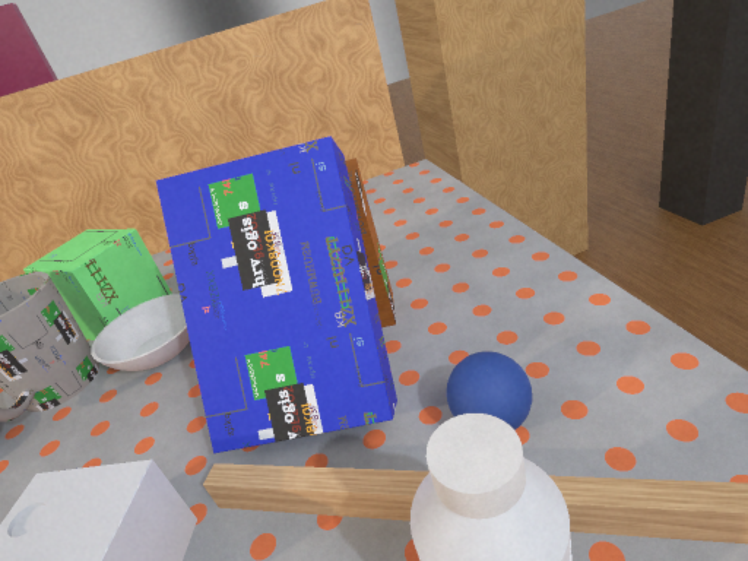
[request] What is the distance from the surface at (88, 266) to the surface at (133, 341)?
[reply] ~80 mm.
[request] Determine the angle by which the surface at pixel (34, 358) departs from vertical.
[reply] ~5 degrees.
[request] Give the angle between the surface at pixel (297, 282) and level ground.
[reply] ~57 degrees.
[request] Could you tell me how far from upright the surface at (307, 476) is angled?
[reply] ~90 degrees.
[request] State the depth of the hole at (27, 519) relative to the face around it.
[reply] ~3 mm.
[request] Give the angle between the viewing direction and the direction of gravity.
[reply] ~58 degrees.
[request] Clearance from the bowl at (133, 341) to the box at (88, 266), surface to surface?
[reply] ~8 mm.
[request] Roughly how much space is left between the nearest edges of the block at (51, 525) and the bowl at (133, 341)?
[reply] ~128 mm.
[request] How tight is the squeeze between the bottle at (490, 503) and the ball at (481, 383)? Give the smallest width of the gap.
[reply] ~56 mm.
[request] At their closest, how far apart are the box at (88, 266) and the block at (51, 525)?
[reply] ~211 mm.
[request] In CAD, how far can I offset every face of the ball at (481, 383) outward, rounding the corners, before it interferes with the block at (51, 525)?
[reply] ~164 mm.
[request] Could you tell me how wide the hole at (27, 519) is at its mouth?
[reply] ~19 mm.
